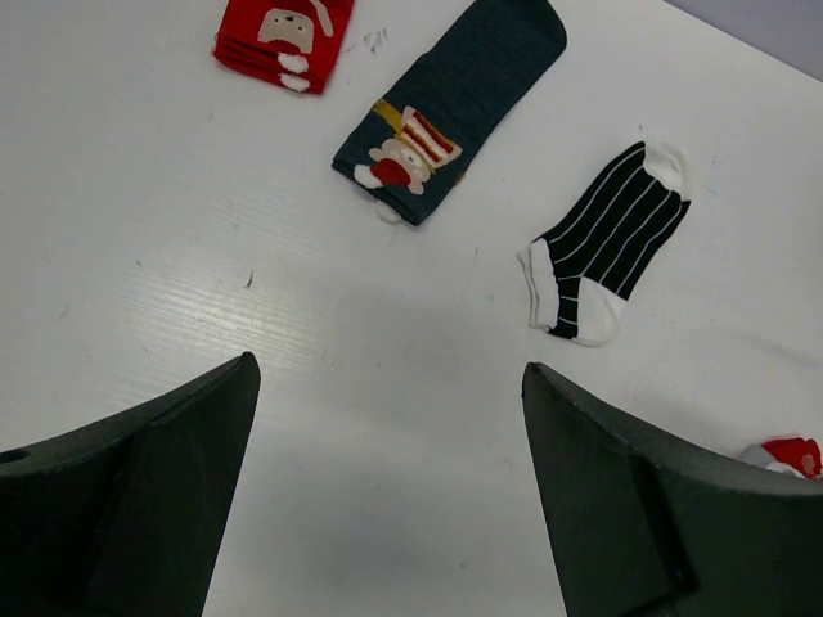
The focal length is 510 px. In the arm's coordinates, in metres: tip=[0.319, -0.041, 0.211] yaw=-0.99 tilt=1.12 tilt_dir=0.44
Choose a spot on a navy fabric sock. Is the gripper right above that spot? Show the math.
Navy fabric sock: at (416, 144)
Spot straight below the gripper: (317, 398)
Offset right in the image ≈ 0.061 m
Offset up in the image ≈ 0.187 m
Image right, in the arm's axes = (cos(yaw), sin(yaw)) = (cos(-0.99), sin(-0.99)) = (0.549, -0.836)
Image up, in the arm's axes = (-sin(yaw), cos(yaw)) = (0.836, 0.549)
Move = offset right · image right + offset up · image up = 0.061 · (0.549, -0.836) + 0.187 · (0.836, 0.549) = (0.190, 0.052) m
Goal = tip + move = (0.319, -0.041) + (0.190, 0.052) = (0.509, 0.011) m
Distance to move = √(0.190² + 0.052²) = 0.197 m
Lined up (within 0.02 m)? 0.197 ≥ 0.02, so no
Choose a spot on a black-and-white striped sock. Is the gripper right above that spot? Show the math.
Black-and-white striped sock: at (584, 266)
Spot straight below the gripper: (317, 398)
Offset right in the image ≈ 0.200 m
Offset up in the image ≈ 0.107 m
Image right, in the arm's axes = (cos(yaw), sin(yaw)) = (cos(-0.99), sin(-0.99)) = (0.549, -0.836)
Image up, in the arm's axes = (-sin(yaw), cos(yaw)) = (0.836, 0.549)
Move = offset right · image right + offset up · image up = 0.200 · (0.549, -0.836) + 0.107 · (0.836, 0.549) = (0.199, -0.108) m
Goal = tip + move = (0.319, -0.041) + (0.199, -0.108) = (0.518, -0.149) m
Distance to move = √(0.199² + (-0.108)²) = 0.226 m
Lined up (within 0.02 m)? 0.226 ≥ 0.02, so no
